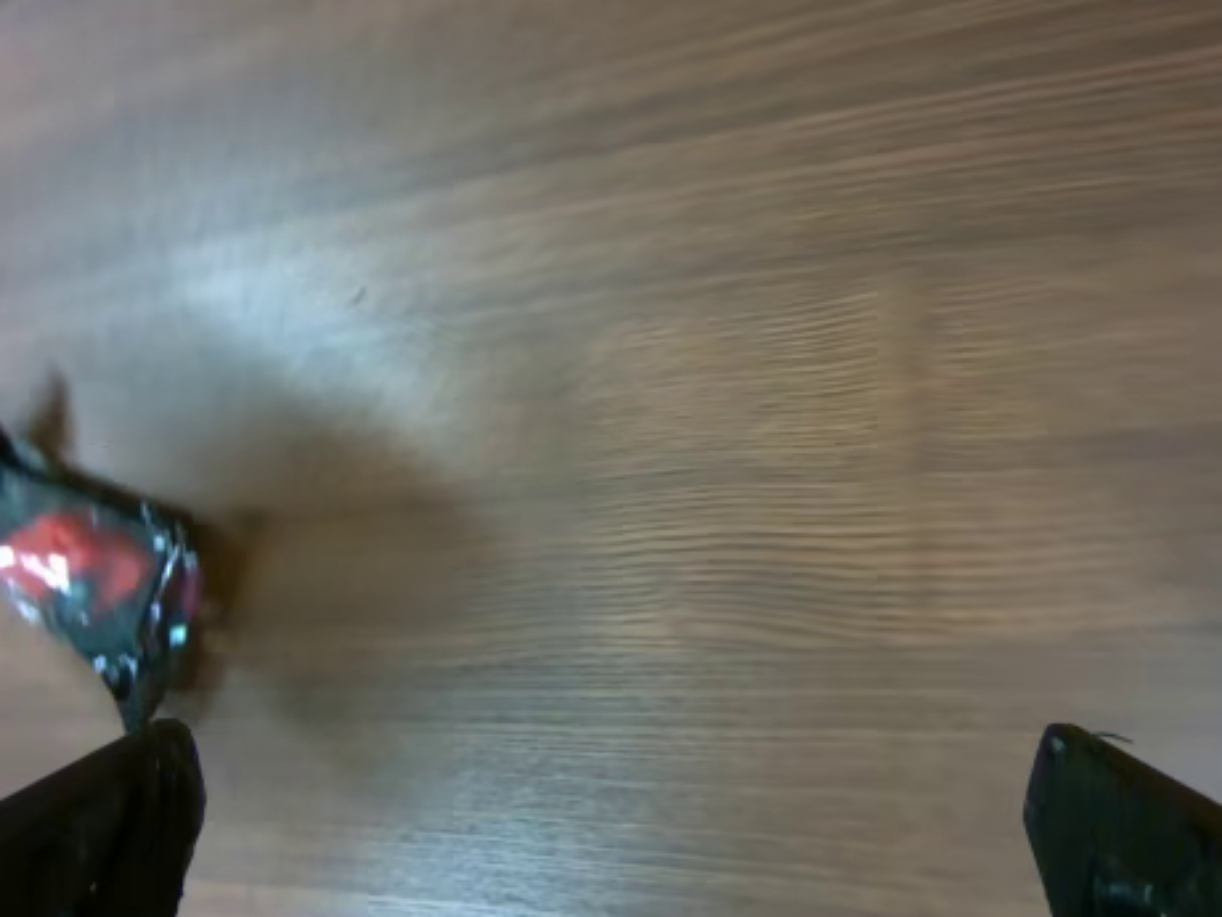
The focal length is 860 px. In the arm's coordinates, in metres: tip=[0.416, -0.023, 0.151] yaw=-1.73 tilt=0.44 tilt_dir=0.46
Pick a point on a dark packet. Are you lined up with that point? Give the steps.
Dark packet: at (83, 552)
Going straight down, the gripper lands at: (763, 534)
Gap right in the picture ~ -0.237 m
Gap up in the picture ~ -0.018 m
Picture right, in the arm's axes = (cos(yaw), sin(yaw)) = (cos(-1.73), sin(-1.73)) = (-0.159, -0.987)
Picture up, in the arm's axes = (-sin(yaw), cos(yaw)) = (0.987, -0.159)
Move = gap right * picture right + gap up * picture up = -0.237 * (-0.159, -0.987) + (-0.018) * (0.987, -0.159) = (0.020, 0.237) m
New position = tip + move = (0.416, -0.023) + (0.020, 0.237) = (0.436, 0.214) m
Distance to move = sqrt(0.020**2 + 0.237**2) = 0.238 m
Lined up (within 0.02 m)? 0.238 >= 0.02, so no
